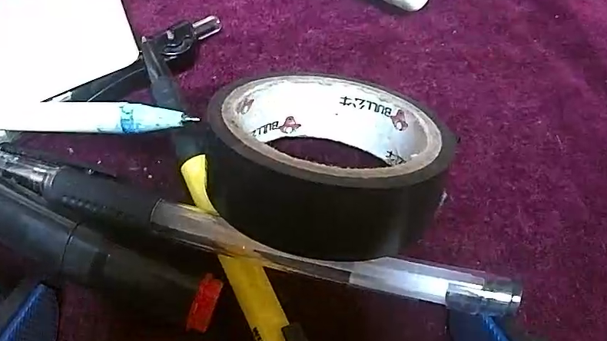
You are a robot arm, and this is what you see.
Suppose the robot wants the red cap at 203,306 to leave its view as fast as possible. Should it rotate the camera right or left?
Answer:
right
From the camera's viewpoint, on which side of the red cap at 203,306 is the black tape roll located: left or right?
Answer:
right
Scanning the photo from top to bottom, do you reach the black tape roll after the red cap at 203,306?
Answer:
no
